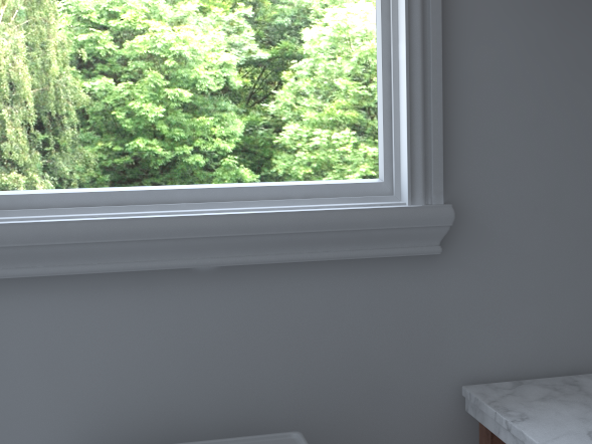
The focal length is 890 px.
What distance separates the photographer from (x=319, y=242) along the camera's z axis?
5.43ft

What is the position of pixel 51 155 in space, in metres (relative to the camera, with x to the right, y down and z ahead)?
(-3.60, -0.99, 13.57)

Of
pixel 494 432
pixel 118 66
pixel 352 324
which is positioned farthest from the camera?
pixel 118 66

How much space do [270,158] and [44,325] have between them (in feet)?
40.7

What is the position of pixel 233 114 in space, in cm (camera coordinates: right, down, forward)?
(-96, -167, 1399)

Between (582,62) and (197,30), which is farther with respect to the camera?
(197,30)

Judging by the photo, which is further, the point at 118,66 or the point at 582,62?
the point at 118,66

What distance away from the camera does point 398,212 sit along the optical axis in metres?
1.66

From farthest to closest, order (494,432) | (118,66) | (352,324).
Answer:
(118,66)
(352,324)
(494,432)

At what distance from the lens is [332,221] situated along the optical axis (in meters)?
1.64

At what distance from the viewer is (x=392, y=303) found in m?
1.73

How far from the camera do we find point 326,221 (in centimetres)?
164

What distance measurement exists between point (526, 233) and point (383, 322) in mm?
342

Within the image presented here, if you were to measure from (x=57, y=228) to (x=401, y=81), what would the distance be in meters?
0.68

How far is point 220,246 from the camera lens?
1624 mm

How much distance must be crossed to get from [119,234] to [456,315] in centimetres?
67

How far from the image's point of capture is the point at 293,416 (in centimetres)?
171

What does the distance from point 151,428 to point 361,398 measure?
15.8 inches

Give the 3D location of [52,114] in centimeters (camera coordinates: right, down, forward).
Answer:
(-360, -160, 1361)

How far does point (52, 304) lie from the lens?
1616 millimetres

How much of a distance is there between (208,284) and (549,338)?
0.70 meters

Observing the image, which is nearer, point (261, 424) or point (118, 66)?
point (261, 424)

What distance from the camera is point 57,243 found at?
1.56 meters
